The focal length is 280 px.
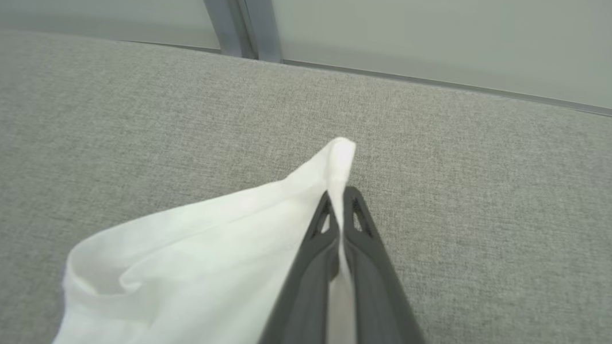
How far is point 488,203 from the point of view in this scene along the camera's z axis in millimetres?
136

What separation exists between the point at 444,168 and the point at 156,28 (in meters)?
0.569

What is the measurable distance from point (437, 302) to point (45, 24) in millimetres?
779

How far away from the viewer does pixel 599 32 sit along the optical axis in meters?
0.359

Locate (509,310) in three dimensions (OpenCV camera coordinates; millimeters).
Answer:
(89, 61, 115)

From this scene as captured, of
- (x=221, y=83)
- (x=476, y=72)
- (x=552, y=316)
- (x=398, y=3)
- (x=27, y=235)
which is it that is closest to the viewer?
(x=552, y=316)

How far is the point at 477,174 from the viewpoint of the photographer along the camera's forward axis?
0.471 ft

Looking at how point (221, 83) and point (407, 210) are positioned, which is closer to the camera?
point (407, 210)

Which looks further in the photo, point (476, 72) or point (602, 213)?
point (476, 72)

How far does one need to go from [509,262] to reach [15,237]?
0.743ft

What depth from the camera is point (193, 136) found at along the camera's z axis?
15.7cm

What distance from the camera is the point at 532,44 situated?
1.323 feet

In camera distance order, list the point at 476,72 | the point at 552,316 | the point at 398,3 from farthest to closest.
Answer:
the point at 476,72 → the point at 398,3 → the point at 552,316

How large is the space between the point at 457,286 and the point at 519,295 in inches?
1.13

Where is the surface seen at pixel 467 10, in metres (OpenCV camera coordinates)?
(0.227, -0.229, 0.377)

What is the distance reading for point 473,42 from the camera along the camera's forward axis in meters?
0.422

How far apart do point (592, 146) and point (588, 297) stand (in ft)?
0.301

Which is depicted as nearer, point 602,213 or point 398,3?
point 602,213

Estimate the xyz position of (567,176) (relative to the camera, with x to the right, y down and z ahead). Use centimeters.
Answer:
(14.4, 0.2, 14.2)

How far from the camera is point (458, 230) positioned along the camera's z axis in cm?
13.0

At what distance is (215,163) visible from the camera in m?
0.149

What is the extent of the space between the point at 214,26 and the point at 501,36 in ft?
1.515

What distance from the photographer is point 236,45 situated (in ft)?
1.692
